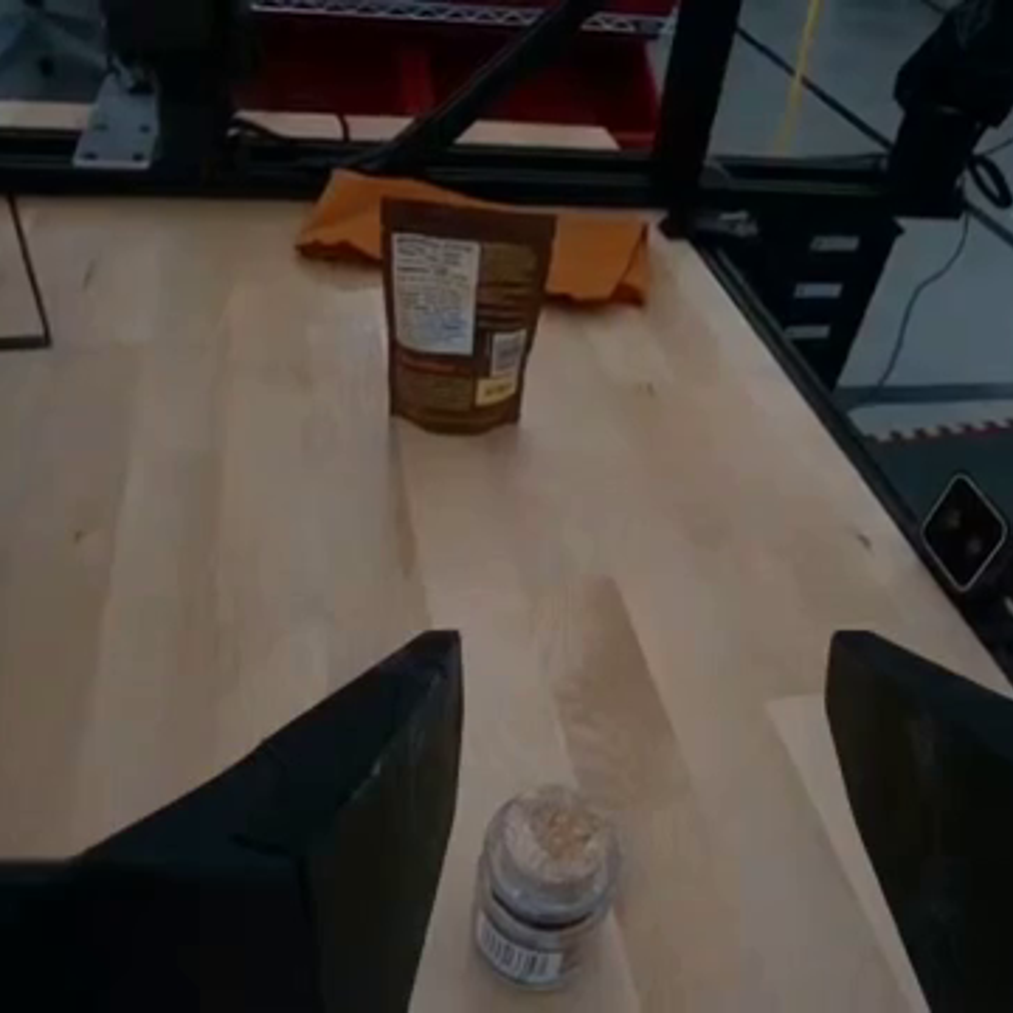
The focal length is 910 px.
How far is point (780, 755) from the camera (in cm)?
36.0
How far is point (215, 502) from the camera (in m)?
0.423
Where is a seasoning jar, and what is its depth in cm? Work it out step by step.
Location: (550, 856)
Edges: (480, 870), (608, 902)
Size in the image = sqrt((608 - 480)^2 + (902 - 870)^2) = 132 px
Actual size: about 3.7 cm
Distance from the camera = focal length * actual size / size in the image = 910 * 3.7 / 132 = 25.5 cm
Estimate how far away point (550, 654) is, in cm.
38.3
